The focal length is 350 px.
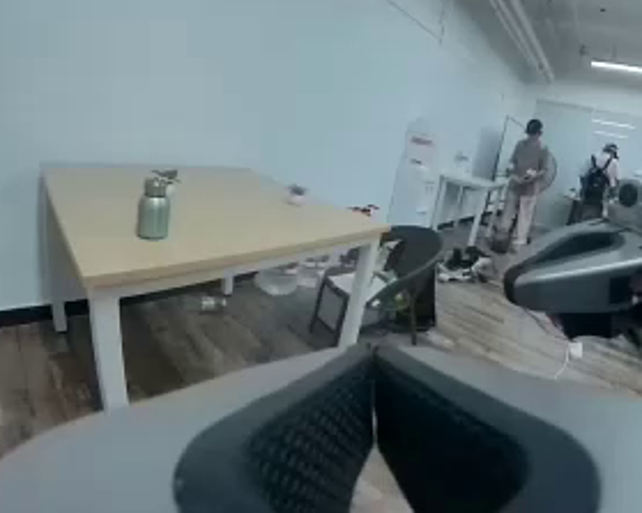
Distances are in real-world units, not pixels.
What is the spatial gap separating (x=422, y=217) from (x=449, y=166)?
1.262m

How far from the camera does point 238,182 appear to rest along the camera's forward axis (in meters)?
1.724

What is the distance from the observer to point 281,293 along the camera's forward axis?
2.748m

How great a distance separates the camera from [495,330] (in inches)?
96.34

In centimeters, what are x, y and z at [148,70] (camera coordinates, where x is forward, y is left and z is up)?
(154.3, 92.0, 90.5)

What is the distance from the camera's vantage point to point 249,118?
6.797 ft

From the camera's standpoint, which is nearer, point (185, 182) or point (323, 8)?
point (185, 182)

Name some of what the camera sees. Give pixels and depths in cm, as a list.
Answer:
- small metallic travel cup [157, 203]: 86.4 cm
- light wooden table [238, 226]: 111.3 cm

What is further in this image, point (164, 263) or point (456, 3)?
point (456, 3)

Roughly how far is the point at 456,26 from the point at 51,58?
162.29 inches

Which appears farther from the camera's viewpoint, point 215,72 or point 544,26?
point 544,26

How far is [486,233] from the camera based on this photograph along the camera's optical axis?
5025mm

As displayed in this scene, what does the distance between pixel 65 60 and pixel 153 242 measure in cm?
117.4

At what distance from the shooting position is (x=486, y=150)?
5.214 m

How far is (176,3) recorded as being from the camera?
1.466 meters

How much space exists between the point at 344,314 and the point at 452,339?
101.7 centimetres

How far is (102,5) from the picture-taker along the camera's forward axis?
1253 millimetres

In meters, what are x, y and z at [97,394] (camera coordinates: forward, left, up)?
(1.530, 1.036, -0.679)
